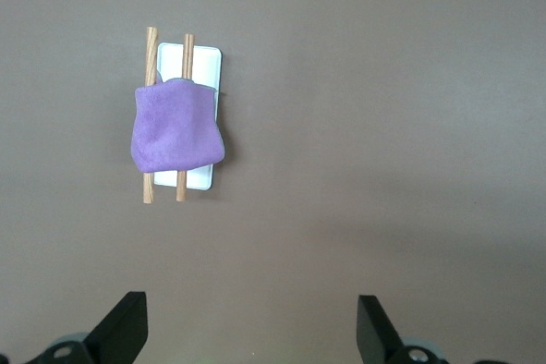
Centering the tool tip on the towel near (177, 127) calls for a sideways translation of 12.8 centimeters left.
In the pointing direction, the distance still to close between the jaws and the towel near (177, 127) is 34.9 centimeters.
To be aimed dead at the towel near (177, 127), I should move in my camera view up.
